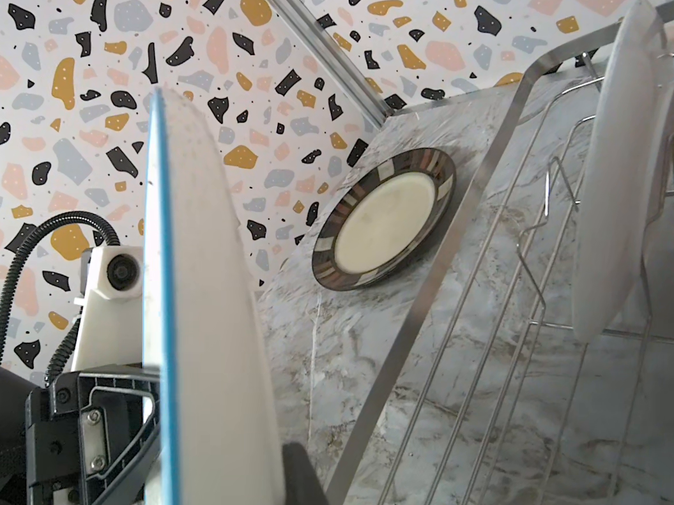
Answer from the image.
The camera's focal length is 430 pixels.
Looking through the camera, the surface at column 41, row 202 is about 61 centimeters away.
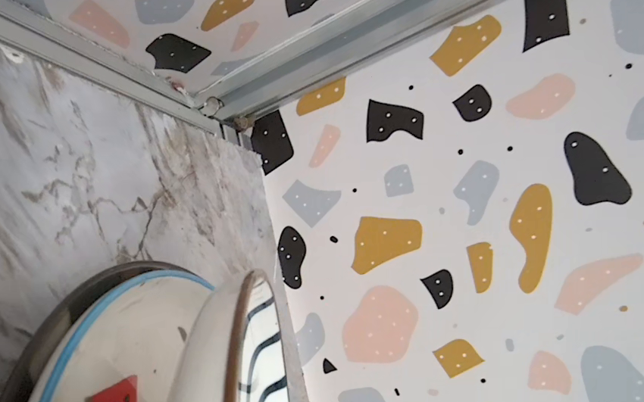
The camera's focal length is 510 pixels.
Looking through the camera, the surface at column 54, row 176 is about 19 centimeters away.
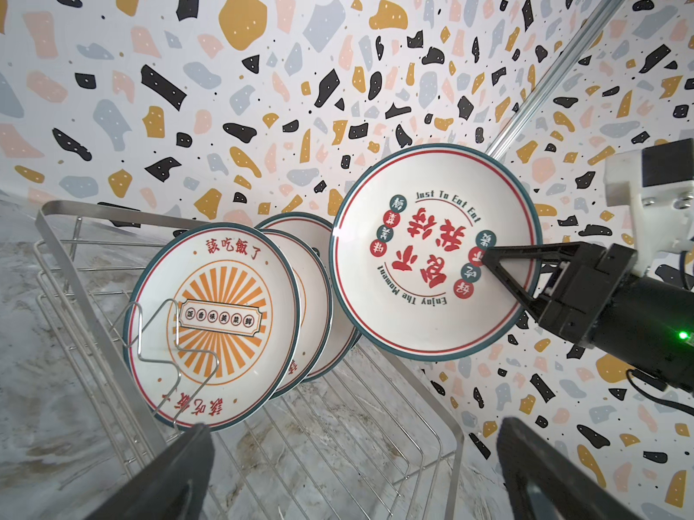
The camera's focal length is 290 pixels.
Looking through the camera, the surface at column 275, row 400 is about 37 centimeters away.
